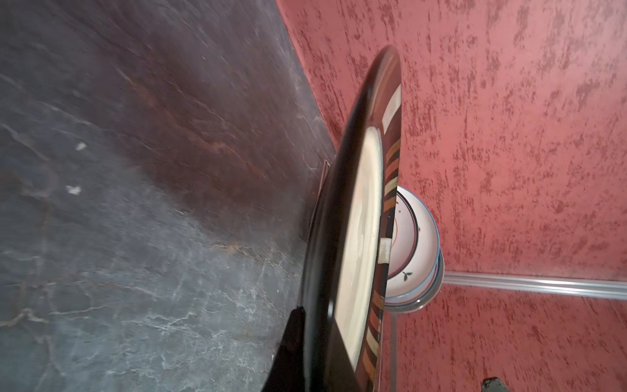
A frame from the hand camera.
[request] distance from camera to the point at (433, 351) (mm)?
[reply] About 739 millimetres.
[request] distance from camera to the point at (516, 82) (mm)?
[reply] About 374 millimetres.
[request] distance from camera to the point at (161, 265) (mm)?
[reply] About 195 millimetres.
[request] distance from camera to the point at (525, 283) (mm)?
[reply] About 732 millimetres.
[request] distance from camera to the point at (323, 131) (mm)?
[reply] About 500 millimetres.
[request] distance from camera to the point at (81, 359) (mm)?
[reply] About 149 millimetres.
